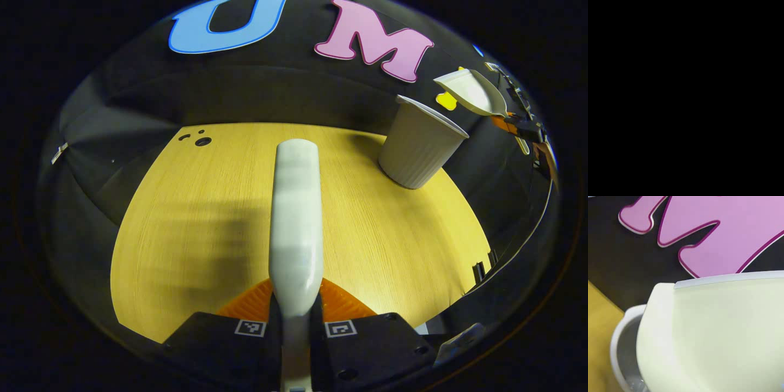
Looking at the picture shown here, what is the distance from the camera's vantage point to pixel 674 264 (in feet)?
1.579

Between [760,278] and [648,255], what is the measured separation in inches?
15.67

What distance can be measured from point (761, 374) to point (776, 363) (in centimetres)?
1.6

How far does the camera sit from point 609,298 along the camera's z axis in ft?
1.994

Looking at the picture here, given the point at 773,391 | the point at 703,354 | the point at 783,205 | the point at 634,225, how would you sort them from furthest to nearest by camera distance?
the point at 634,225
the point at 783,205
the point at 703,354
the point at 773,391

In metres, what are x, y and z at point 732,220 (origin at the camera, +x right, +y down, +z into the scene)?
(0.083, -0.187, 0.380)

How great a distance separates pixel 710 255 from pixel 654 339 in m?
0.321

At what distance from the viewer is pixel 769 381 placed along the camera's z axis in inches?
4.45

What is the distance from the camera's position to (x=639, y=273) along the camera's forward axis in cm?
53.4

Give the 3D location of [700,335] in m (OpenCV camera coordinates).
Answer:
(0.012, 0.040, 0.160)

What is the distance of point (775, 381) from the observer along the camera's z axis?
0.365 ft

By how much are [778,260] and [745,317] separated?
0.956 feet

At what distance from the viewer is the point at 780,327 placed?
0.424 ft

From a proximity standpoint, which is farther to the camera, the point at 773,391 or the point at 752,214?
the point at 752,214

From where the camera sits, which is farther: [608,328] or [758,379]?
[608,328]

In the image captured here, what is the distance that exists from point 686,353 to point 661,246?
14.56 inches

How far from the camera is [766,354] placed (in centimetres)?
12.5

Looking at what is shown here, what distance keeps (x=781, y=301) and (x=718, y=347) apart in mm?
68

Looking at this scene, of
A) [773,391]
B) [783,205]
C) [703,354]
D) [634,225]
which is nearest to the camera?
[773,391]

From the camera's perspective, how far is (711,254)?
0.433 metres

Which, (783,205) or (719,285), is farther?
(783,205)

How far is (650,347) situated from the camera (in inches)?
5.96

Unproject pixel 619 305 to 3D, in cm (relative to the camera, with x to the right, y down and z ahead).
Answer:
(-22.7, 2.7, 60.1)
